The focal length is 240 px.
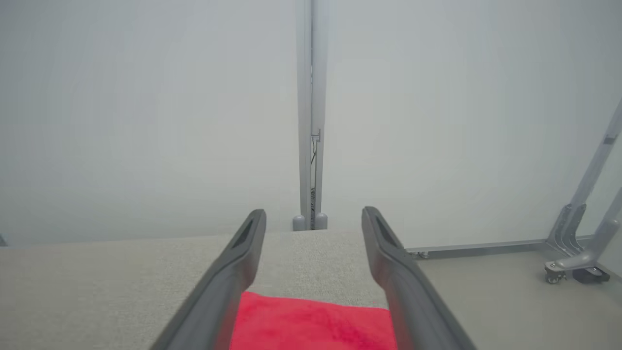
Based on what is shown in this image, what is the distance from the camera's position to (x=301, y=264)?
1.236 feet

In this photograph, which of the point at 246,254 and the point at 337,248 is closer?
the point at 246,254

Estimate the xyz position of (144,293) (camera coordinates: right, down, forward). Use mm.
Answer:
(-221, 131, 314)

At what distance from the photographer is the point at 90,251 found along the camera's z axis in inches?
15.93

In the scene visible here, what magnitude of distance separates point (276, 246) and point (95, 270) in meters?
0.279

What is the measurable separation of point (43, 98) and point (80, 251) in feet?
1.189

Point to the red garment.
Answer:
(311,325)

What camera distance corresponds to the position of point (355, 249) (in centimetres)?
41.9

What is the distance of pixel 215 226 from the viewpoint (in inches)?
26.07

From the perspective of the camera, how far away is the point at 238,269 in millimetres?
80

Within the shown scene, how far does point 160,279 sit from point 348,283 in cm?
26.9

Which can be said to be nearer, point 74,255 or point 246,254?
point 246,254

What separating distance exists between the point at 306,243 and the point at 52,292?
1.220 feet

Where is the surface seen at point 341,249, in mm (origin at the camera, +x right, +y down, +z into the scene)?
(54, 95, 418)

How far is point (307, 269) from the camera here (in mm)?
368

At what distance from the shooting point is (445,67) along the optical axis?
550 mm

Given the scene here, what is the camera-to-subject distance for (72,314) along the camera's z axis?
0.279 m
